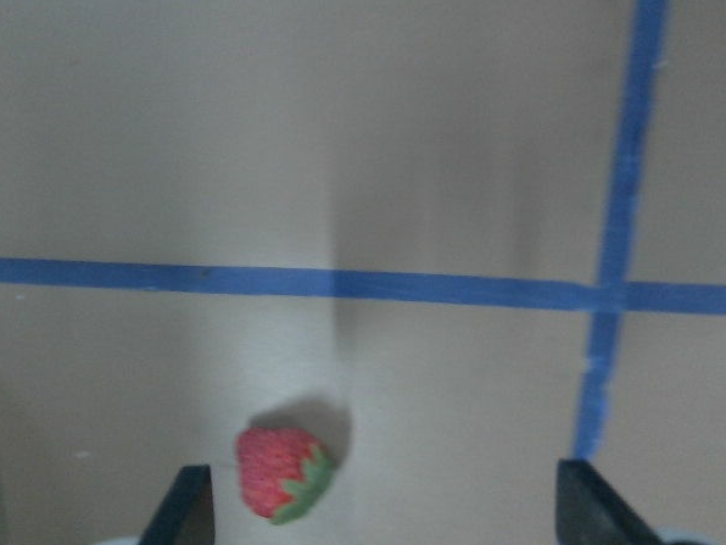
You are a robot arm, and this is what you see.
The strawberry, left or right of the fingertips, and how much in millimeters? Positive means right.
-30

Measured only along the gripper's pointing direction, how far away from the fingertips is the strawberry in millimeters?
24

